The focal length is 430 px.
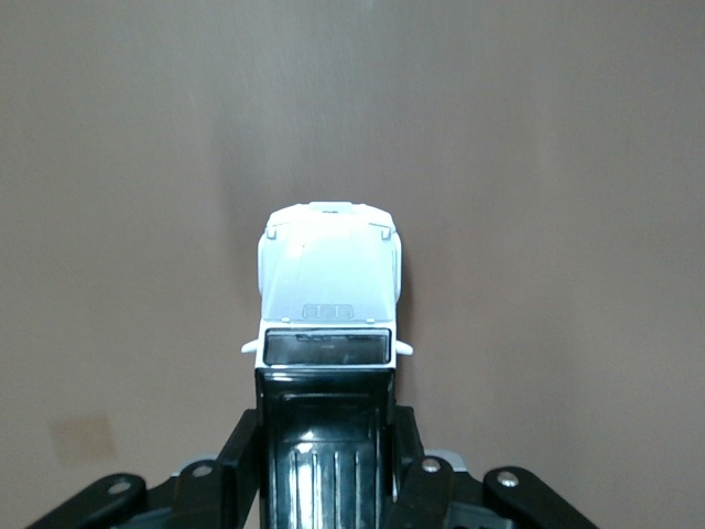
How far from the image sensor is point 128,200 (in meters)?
0.194

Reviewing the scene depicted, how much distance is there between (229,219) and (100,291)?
70 mm

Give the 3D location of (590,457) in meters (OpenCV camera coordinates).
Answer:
(0.112, 0.090, 0.201)

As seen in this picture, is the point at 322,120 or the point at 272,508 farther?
the point at 322,120

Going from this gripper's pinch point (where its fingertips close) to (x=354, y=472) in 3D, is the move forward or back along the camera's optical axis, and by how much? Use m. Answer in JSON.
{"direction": "back", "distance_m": 0.034}

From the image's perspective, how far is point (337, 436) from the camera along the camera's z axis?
0.131 metres

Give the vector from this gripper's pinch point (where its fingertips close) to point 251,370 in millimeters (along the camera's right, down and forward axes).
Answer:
(-39, -15, 36)

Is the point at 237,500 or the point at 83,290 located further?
the point at 83,290

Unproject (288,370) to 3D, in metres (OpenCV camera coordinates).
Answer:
(-0.021, 0.031, 0.132)

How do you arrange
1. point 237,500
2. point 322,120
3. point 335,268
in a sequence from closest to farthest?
point 237,500 → point 335,268 → point 322,120

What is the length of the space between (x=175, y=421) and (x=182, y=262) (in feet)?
0.250

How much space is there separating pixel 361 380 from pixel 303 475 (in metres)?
0.034

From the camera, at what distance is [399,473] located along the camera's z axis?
12.3 centimetres

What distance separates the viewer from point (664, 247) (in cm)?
19.2

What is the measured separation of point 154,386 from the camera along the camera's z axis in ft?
0.661

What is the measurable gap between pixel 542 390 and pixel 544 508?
0.113m

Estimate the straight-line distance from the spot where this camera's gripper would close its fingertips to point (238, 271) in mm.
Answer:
82

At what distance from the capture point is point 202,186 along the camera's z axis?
0.193 meters

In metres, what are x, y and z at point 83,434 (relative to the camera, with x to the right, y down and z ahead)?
(-0.131, 0.080, 0.204)

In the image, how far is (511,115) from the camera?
18.9 centimetres

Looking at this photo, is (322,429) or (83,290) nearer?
(322,429)

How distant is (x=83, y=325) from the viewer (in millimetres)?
199

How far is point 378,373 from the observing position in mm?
133

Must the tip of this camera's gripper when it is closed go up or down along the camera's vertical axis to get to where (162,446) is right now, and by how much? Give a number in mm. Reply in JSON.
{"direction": "down", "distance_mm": 23}

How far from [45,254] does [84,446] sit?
94mm

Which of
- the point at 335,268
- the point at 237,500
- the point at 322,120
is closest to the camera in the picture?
the point at 237,500

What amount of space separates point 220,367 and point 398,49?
16.6cm
